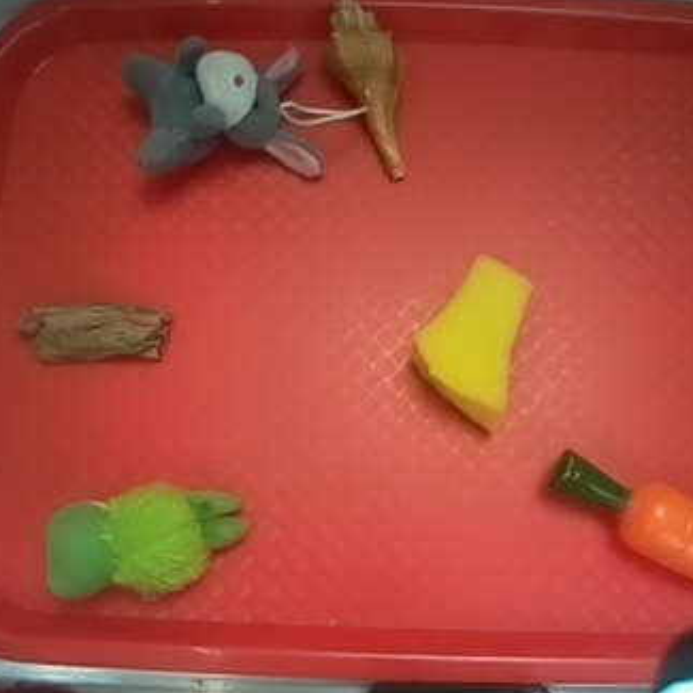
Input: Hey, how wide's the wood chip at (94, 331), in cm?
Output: 2.4 cm
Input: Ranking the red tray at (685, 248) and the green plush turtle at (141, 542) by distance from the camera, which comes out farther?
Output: the red tray
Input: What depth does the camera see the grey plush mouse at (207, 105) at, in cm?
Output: 28.1 cm
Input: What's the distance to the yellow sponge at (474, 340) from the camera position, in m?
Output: 0.272 m
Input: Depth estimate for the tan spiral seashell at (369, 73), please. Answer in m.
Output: 0.301 m
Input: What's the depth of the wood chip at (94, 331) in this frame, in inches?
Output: 11.3 in
